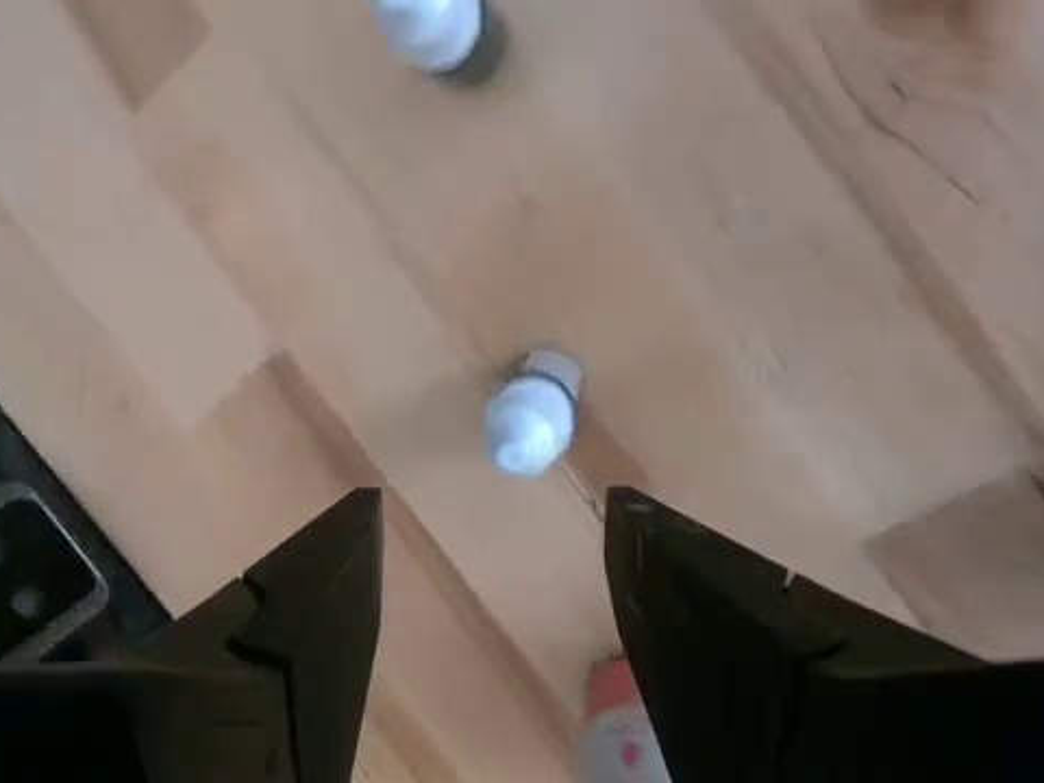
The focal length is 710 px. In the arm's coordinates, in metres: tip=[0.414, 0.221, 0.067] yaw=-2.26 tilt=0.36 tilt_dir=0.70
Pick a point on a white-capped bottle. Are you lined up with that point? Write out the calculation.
White-capped bottle: pixel (533, 420)
Where the gripper would land: (535, 458)
Error right in the picture ≈ -0.002 m
Error up in the picture ≈ 0.007 m
Picture right, in the arm's axes = (cos(yaw), sin(yaw)) = (cos(-2.26), sin(-2.26)) = (-0.636, -0.772)
Picture up, in the arm's axes = (-sin(yaw), cos(yaw)) = (0.772, -0.636)
Move = error right × picture right + error up × picture up = -0.002 × (-0.636, -0.772) + 0.007 × (0.772, -0.636) = (0.007, -0.003) m
Goal = tip + move = (0.414, 0.221) + (0.007, -0.003) = (0.421, 0.218) m
Distance to move = √(0.007² + (-0.003)²) = 0.008 m
Lined up (within 0.02 m)? 0.008 < 0.02, so yes
